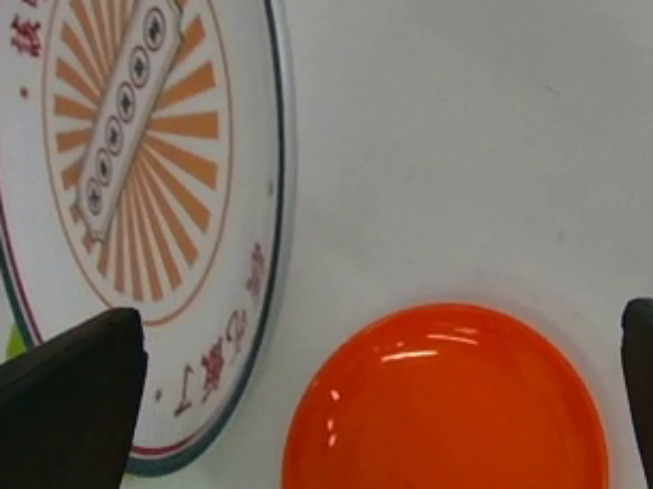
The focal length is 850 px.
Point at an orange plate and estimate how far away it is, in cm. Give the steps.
Location: (447, 451)
Edge pixels: (282, 480), (607, 480)
Apparent span = 607 - 282 = 325 px
Real span ≈ 15.0 cm
Distance from the camera = focal length · real span / apparent span = 850 · 15.0 / 325 = 39.2 cm
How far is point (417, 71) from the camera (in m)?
0.475
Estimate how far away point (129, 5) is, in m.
0.221
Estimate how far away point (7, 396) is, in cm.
10.1
